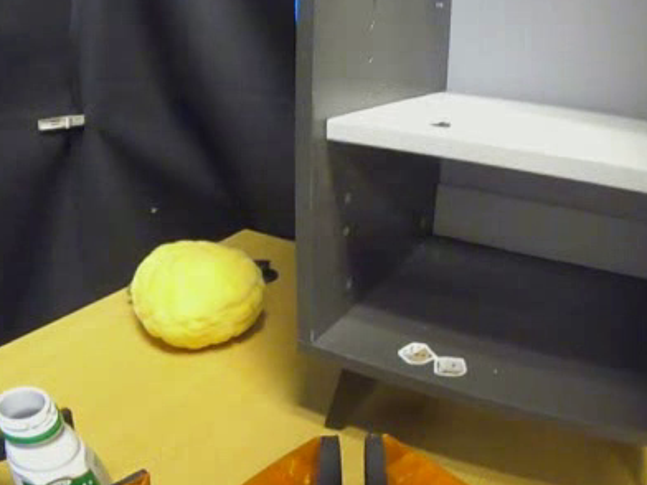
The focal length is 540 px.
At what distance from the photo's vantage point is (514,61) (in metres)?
0.50

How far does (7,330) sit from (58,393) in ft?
1.32

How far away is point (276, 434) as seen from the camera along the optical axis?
540 mm

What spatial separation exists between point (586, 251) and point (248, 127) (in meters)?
0.61

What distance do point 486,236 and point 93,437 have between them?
527 millimetres

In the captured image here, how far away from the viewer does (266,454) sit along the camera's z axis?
0.51m

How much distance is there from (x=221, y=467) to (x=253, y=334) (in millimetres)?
247

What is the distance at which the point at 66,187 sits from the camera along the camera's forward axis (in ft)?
3.22

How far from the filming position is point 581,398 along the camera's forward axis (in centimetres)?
36.1

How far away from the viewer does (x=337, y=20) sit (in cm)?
34.9

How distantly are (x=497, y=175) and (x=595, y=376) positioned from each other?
0.943ft

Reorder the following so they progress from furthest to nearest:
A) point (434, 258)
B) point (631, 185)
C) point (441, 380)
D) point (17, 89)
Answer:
point (17, 89)
point (434, 258)
point (441, 380)
point (631, 185)

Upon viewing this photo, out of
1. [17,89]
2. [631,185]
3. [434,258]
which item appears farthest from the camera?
[17,89]

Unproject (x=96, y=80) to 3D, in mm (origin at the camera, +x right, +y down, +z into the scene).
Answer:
(-477, -375, 981)

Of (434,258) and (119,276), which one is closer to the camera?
(434,258)

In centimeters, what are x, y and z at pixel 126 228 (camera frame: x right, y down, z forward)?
(-41.9, -2.9, 106.7)

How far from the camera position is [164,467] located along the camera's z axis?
1.593ft

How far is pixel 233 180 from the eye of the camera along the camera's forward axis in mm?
960

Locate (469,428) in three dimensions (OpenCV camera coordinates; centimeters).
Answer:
(14.9, 22.2, 50.6)

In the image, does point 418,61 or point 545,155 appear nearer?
point 545,155

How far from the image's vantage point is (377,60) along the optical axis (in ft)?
1.33

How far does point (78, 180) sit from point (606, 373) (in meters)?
1.02

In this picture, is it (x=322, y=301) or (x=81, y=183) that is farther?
(x=81, y=183)
